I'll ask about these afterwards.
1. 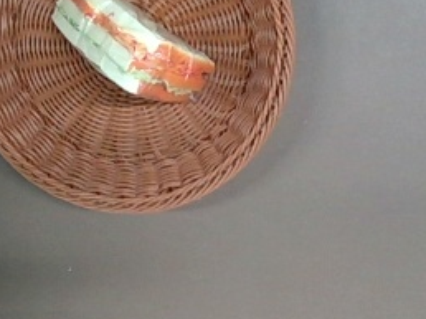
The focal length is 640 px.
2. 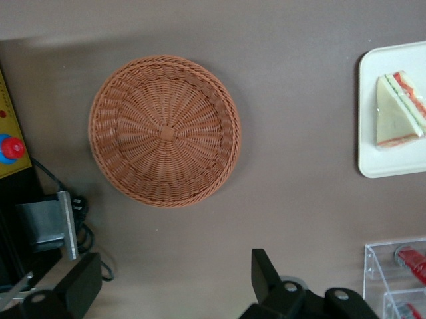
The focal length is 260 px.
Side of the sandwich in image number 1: left.
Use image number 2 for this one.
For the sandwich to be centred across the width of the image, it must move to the left.
